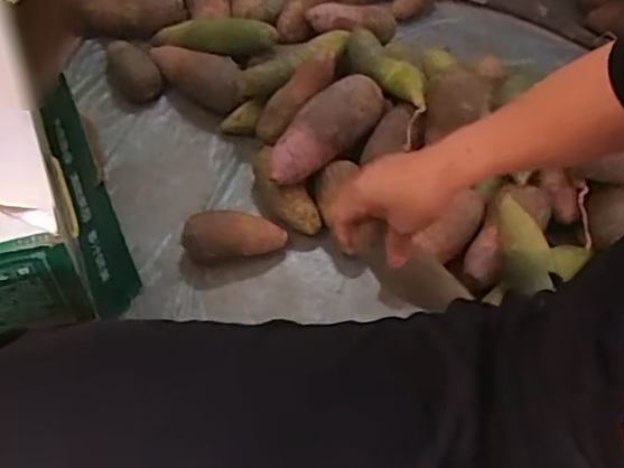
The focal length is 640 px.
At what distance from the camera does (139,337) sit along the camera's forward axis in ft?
1.061

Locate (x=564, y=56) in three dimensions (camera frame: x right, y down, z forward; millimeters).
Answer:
(464, -327, 1174)

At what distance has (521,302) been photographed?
0.440 metres

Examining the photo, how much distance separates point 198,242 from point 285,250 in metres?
0.119

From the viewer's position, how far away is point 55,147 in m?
0.856

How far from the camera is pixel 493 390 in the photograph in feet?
1.195

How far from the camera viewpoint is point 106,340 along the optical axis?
314mm

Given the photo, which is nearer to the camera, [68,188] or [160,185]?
[68,188]

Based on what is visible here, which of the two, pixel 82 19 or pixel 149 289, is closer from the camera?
pixel 149 289

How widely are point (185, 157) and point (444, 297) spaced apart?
500 mm

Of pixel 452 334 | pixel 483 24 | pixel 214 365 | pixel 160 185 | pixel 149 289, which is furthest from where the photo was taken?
pixel 483 24

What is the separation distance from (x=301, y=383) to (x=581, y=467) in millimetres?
140

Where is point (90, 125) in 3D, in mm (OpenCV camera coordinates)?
(-331, -161, 949)

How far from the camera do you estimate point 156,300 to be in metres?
0.801

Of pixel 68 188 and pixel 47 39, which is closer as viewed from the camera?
pixel 68 188

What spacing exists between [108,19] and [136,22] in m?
0.046

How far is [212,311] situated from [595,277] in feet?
1.795

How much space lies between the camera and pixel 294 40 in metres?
1.024

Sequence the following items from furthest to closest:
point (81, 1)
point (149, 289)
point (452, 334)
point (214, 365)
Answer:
point (81, 1) > point (149, 289) > point (452, 334) > point (214, 365)

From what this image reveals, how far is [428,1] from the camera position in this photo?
1.219 meters

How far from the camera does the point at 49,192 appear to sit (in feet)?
1.843

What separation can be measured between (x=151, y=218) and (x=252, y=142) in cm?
20.8

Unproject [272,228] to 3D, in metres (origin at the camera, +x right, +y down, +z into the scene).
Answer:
(-0.052, -0.007, 0.837)
